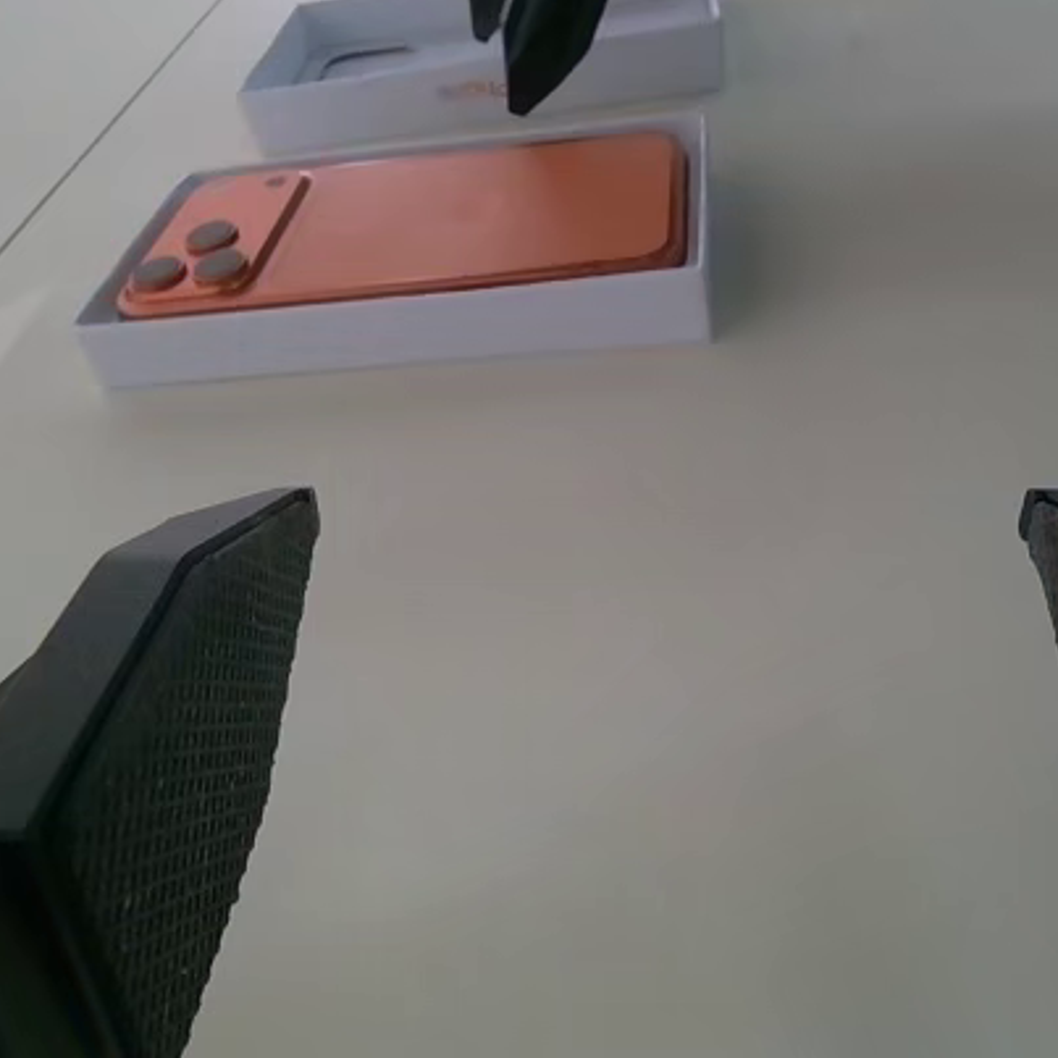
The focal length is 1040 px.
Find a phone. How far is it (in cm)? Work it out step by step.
Pixel: (568, 206)
Edge pixels: (148, 250), (686, 197)
Span in pixels = sqrt((686 - 148)^2 + (250 - 197)^2) = 541 px
Actual span: about 15.9 cm
Depth = focal length * actual span / span in pixels = 1040 * 15.9 / 541 = 30.6 cm
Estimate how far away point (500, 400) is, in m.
0.265
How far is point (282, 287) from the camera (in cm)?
27.5
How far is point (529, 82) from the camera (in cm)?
32.7
